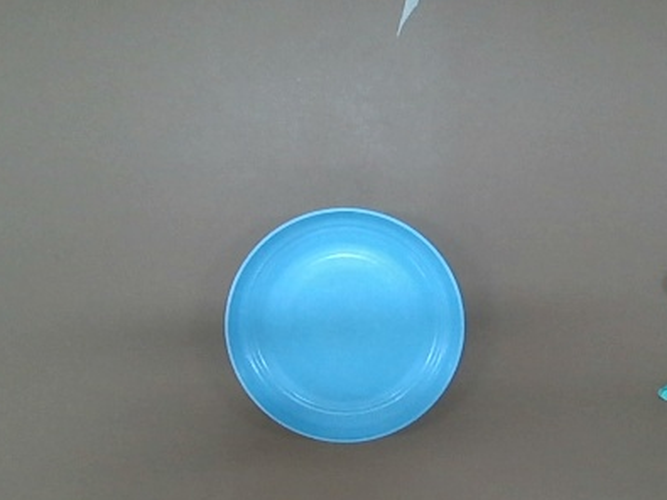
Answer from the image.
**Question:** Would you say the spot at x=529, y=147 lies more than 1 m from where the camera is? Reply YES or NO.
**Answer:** NO.

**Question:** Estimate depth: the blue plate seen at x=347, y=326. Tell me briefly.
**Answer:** 0.556 m.

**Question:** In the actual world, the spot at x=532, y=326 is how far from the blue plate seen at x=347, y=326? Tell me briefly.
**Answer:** About 0.162 m apart.

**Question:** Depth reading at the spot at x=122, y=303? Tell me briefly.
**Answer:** Close to 0.564 m.

